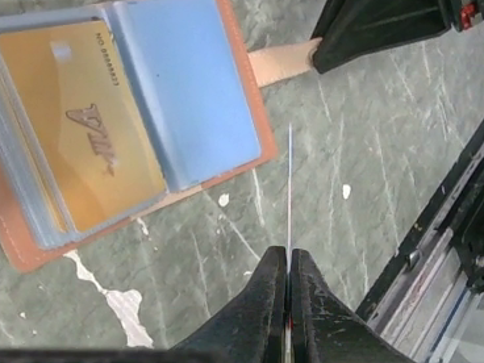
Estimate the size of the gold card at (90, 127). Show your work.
Physical span ≈ 8.5 cm
Edges: (48, 27), (126, 210)
Apparent span = √((126 - 48)² + (210 - 27)²) = 199 px
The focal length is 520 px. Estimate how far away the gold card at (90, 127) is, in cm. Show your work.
Depth = focal length · physical span / apparent span = 520 · 8.5 / 199 = 22.2 cm
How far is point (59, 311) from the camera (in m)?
0.234
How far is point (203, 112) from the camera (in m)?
0.276
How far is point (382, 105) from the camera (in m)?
0.405
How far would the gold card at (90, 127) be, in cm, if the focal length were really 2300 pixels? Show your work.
Depth = focal length · physical span / apparent span = 2300 · 8.5 / 199 = 98.2 cm
